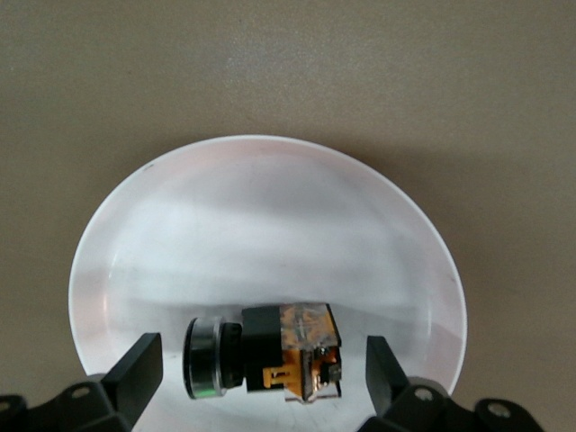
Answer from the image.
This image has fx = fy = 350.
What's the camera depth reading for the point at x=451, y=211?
15.8 cm
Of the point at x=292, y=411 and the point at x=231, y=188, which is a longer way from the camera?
the point at x=292, y=411
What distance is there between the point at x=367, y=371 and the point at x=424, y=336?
4.0 cm
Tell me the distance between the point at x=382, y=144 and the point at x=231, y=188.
7.1 cm
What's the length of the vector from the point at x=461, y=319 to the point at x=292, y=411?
10.5 cm
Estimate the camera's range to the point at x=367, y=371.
14.5 cm
